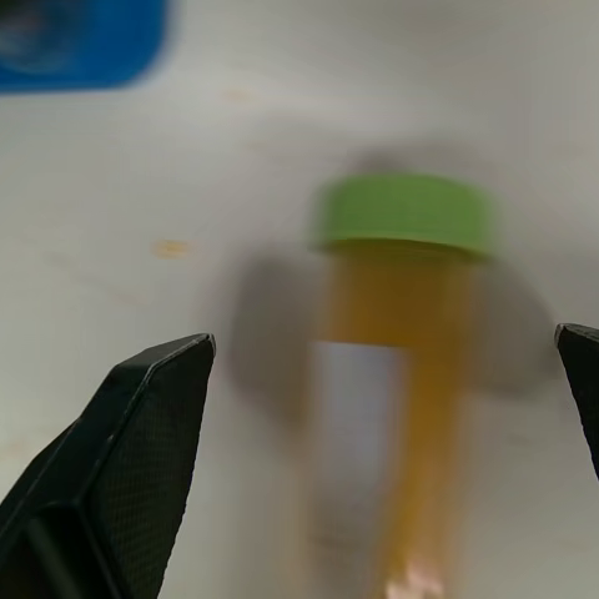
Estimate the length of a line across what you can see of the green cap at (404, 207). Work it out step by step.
Actual size ≈ 1.2 cm
Endpoints: (403, 240), (407, 174)
Size in the image = √((407 − 403)² + (240 − 174)²) = 66 px
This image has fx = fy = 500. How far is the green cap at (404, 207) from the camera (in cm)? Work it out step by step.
Depth = focal length × actual size / size in the image = 500 × 1.2 / 66 = 9.1 cm
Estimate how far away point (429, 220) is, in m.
0.090
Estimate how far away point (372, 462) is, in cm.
10.1
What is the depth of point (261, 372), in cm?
11.3
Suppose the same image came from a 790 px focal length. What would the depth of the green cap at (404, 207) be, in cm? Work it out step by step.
Depth = focal length × actual size / size in the image = 790 × 1.2 / 66 = 14.4 cm
